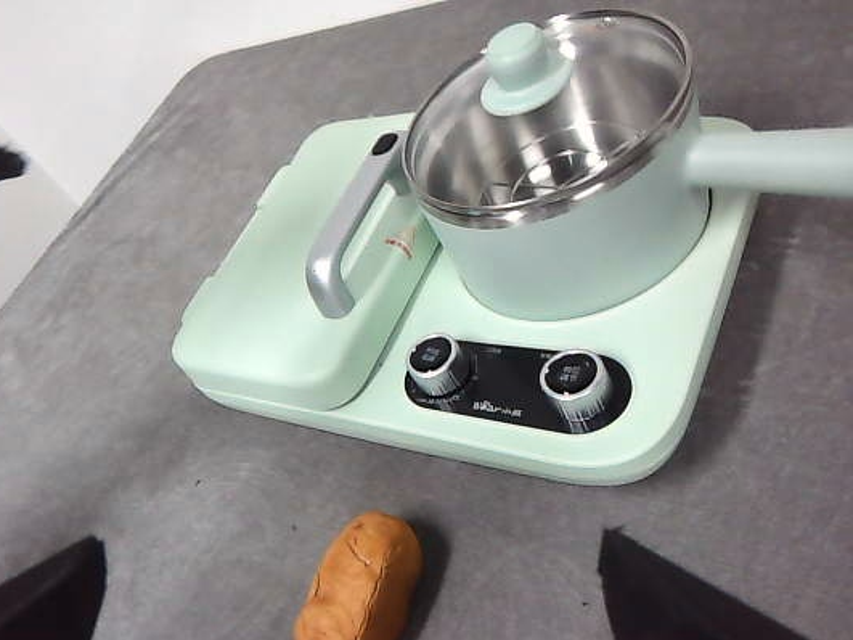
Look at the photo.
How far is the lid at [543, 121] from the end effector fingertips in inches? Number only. 13.1
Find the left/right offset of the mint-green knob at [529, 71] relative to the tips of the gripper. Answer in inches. 3.5 to the right
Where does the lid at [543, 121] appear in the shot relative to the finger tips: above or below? above
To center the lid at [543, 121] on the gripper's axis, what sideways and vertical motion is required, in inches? 4.0 to the right and 2.4 up
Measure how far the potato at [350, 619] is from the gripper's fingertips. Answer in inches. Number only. 10.9
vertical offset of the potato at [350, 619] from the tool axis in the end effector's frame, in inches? 7.2 down
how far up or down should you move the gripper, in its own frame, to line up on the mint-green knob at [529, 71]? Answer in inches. 3.4 up
